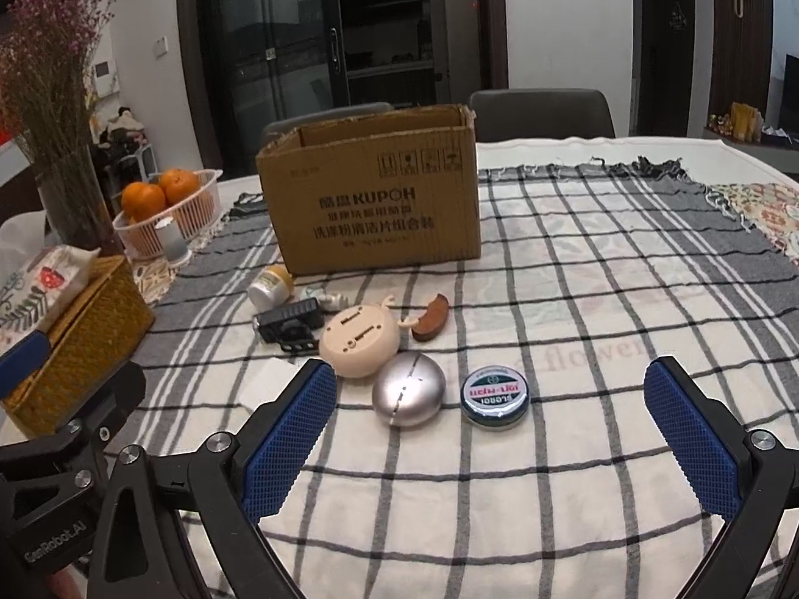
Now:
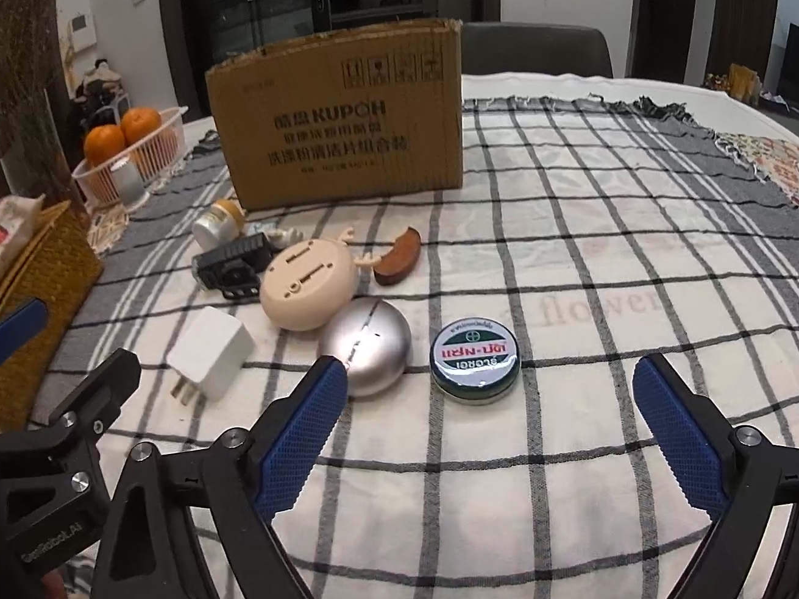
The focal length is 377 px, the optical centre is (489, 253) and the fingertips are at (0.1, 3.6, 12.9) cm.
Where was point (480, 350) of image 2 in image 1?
[498, 389]
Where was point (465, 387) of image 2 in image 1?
[488, 417]
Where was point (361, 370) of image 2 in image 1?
[407, 406]
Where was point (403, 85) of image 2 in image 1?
[429, 174]
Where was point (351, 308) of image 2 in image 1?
[397, 360]
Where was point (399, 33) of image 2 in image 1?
[425, 131]
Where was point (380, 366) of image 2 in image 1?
[422, 403]
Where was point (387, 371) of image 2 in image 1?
[428, 407]
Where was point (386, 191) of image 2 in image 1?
[416, 261]
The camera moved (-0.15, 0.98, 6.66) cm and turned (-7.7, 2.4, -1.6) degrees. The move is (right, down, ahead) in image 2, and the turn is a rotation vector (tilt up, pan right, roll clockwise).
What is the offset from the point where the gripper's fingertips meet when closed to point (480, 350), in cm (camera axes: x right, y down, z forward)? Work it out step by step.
Same point in image 1: (498, 389)
Lens distortion: too large to triangulate
Depth by eye ≈ 19.5 cm
Right of the camera = (x - centre x) · depth / focal length = (480 - 489) · 19.5 / 377 = -0.5 cm
Down from the camera = (y - centre y) · depth / focal length = (350 - 253) · 19.5 / 377 = 5.0 cm
From the fingertips = (right, down, depth) - fingertips = (-0.5, 5.0, 19.5) - (0.1, 3.6, 12.9) = (-0.6, 1.4, 6.6) cm
If I closed now, would that point be between the fingertips? no
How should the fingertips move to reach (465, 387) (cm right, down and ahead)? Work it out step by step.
Same point in image 1: (488, 417)
Lens distortion: too large to triangulate
Depth by eye ≈ 17.9 cm
Right of the camera ≈ -1.2 cm
Down from the camera ≈ 6.7 cm
From the fingertips = (right, down, depth) - fingertips = (-1.2, 6.7, 17.9) - (0.1, 3.6, 12.9) = (-1.3, 3.1, 5.0) cm
If I closed now, would that point be between the fingertips? no
